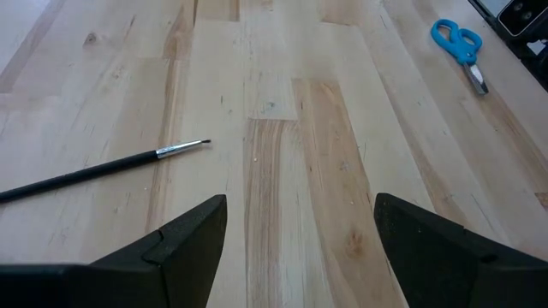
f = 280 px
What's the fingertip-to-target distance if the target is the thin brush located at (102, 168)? 128 mm
